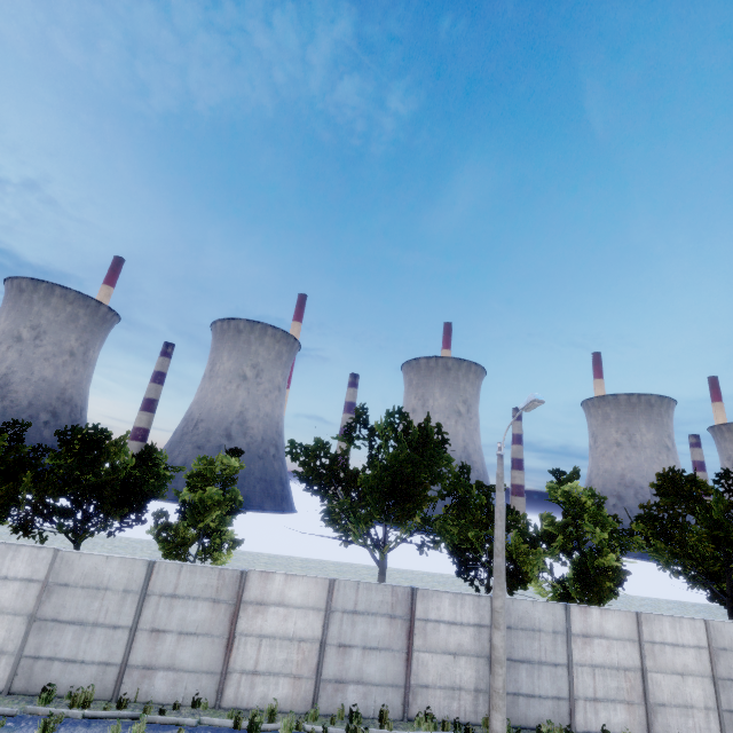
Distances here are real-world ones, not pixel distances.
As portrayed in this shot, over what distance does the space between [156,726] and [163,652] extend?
170 cm

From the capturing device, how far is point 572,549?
1655cm

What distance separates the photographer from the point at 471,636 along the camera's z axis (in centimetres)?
1261

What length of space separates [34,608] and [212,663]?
552 cm

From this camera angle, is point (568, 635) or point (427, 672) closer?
point (427, 672)

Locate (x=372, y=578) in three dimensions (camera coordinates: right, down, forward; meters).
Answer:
(0.53, 17.77, 30.66)

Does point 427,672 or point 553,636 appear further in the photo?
point 553,636

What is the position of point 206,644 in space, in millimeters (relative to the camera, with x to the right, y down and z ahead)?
(-4942, 8591, 11336)

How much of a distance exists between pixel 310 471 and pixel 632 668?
14216 mm

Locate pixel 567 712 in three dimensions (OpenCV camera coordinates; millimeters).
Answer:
(6795, 11713, 12391)

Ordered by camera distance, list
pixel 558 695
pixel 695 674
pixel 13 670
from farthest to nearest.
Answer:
pixel 695 674, pixel 558 695, pixel 13 670

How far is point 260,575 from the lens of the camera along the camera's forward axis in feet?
39.9

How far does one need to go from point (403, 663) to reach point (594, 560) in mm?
8838

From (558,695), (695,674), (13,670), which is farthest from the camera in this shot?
(695,674)

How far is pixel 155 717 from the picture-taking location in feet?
32.8

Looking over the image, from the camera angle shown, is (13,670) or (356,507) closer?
(13,670)

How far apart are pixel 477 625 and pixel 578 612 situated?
4015mm

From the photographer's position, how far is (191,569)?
11.8 meters

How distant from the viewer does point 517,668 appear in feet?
41.2

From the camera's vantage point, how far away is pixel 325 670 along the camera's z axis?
460 inches

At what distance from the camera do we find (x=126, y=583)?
37.5 feet

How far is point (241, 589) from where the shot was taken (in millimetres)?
11812

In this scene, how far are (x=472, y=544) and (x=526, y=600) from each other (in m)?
5.14
